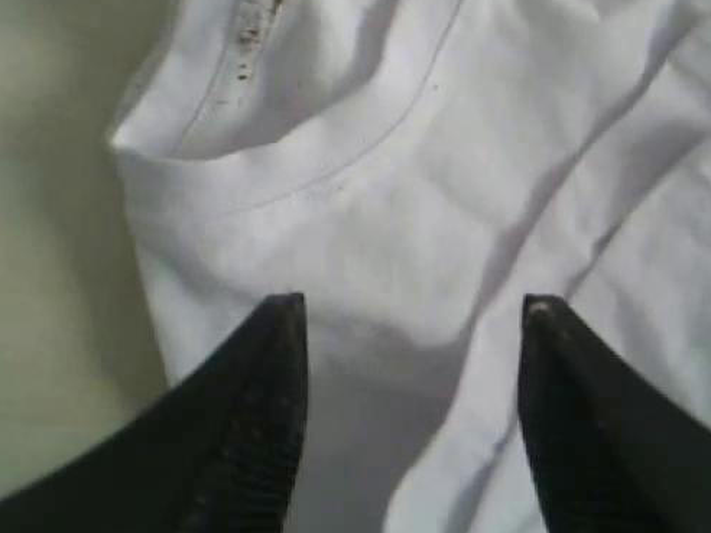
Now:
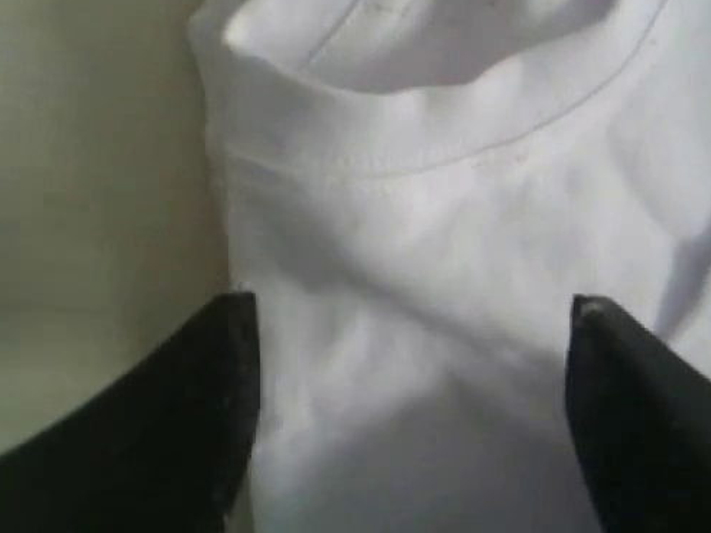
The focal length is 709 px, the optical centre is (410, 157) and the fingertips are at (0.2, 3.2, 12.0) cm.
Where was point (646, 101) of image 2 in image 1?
[444, 130]
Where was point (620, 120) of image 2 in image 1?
[425, 147]
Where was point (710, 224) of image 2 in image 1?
[524, 214]
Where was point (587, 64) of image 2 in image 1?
[373, 113]
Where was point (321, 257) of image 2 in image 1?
[202, 278]
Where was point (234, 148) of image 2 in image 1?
[130, 214]
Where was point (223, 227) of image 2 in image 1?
[142, 269]
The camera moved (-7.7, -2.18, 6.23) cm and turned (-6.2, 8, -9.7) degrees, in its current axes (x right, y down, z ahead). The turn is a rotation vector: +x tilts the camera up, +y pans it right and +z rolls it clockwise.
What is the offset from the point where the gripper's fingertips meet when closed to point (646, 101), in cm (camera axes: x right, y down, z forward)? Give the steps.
In image 1: (444, 130)
Lens distortion: small
Corrected for the turn = (444, 130) rotated by (6.2, -8, 9.7) degrees = (356, 50)
Shift in x = 356 - 646 = -290 px
Pixels from centre = 356 - 410 = -54 px
Depth = (focal length * move right - pixels from centre * move ahead) / shift = (709 * (-7.7) - (-54) * 6.23) / (-290) = (-5459.3 - (-336.42)) / (-290) = -5122.88 / (-290) = 17.7 cm
Right of the camera = (x - centre x) * depth / focal length = (646 - 410) * 17.7 / 709 = 5.9 cm
Down from the camera = (y - centre y) * depth / focal length = (101 - 157) * 17.7 / 709 = -1.4 cm
Offset = (right, down, depth) - fingertips = (5.9, -1.4, 17.7) - (0.2, 3.2, 12.0) = (5.7, -4.6, 5.7) cm
If I closed now, would that point be between the fingertips? no
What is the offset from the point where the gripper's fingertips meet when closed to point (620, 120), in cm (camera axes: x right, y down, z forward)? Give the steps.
In image 1: (425, 147)
Lens distortion: small
Corrected for the turn = (425, 147) rotated by (6.2, -8, 9.7) degrees = (334, 64)
Shift in x = 334 - 620 = -286 px
Pixels from centre = 334 - 410 = -76 px
Depth = (focal length * move right - pixels from centre * move ahead) / shift = (709 * (-7.7) - (-76) * 6.23) / (-286) = (-5459.3 - (-473.48)) / (-286) = -4985.82 / (-286) = 17.4 cm
Right of the camera = (x - centre x) * depth / focal length = (620 - 410) * 17.4 / 709 = 5.2 cm
Down from the camera = (y - centre y) * depth / focal length = (120 - 157) * 17.4 / 709 = -0.9 cm
Offset = (right, down, depth) - fingertips = (5.2, -0.9, 17.4) - (0.2, 3.2, 12.0) = (5.0, -4.1, 5.4) cm
If I closed now, would that point be between the fingertips? no
